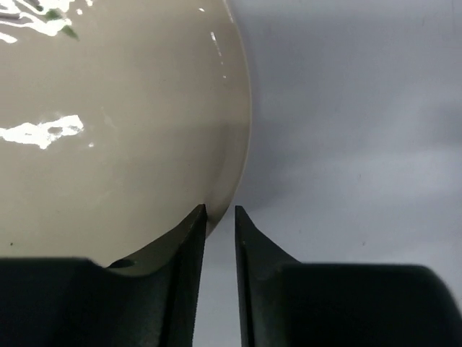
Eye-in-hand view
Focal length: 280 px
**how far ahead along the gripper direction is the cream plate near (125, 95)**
Approximately 0.022 metres

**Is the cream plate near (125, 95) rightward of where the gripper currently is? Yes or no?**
No

